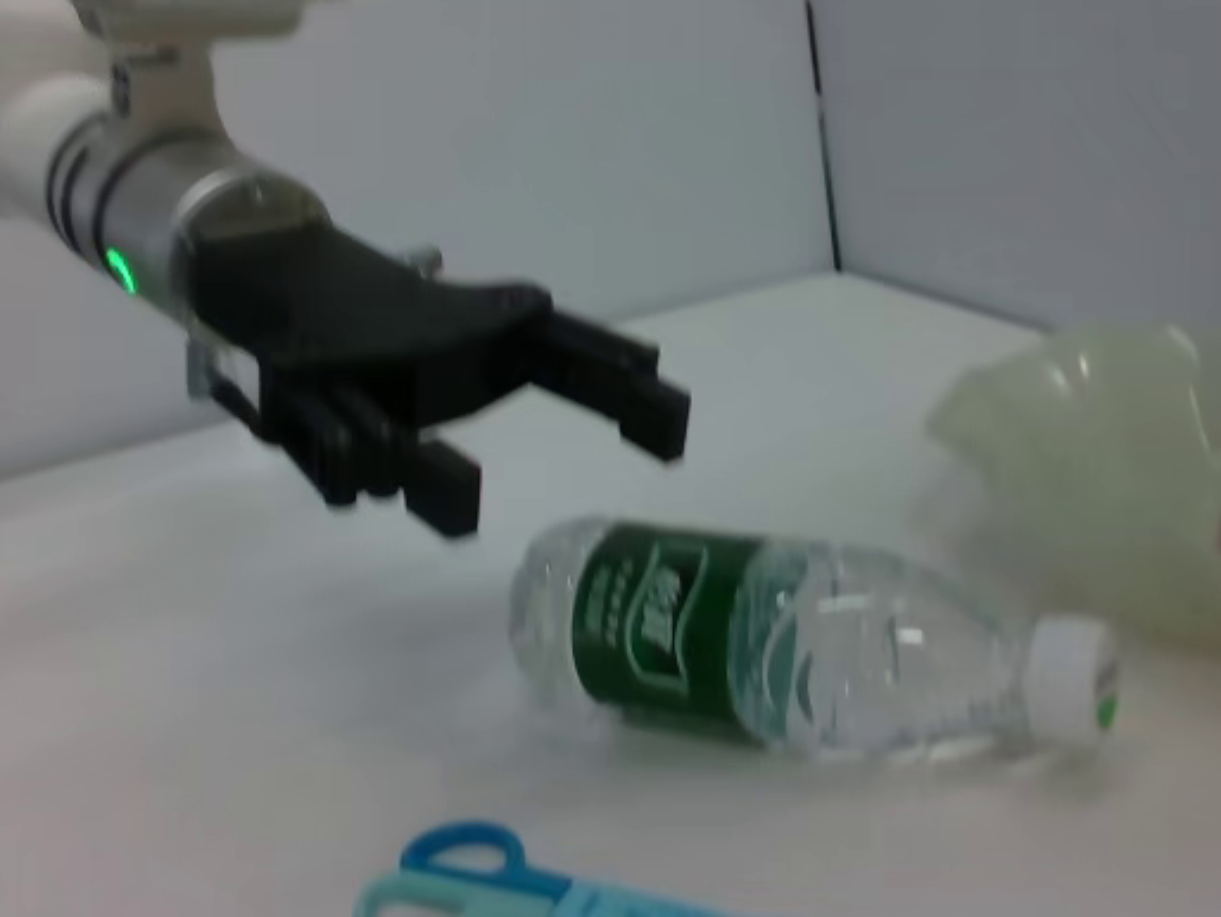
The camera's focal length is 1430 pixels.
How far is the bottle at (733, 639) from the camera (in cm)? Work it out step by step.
Real span ≈ 18.1 cm
Edge pixels: (511, 614), (1115, 682)
Apparent span = √((1115 - 511)² + (682 - 614)²) = 608 px
Depth = focal length × real span / apparent span = 1430 × 18.1 / 608 = 42.6 cm
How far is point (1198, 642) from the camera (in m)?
0.445
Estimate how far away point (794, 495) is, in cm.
61.3
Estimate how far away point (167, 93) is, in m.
0.441
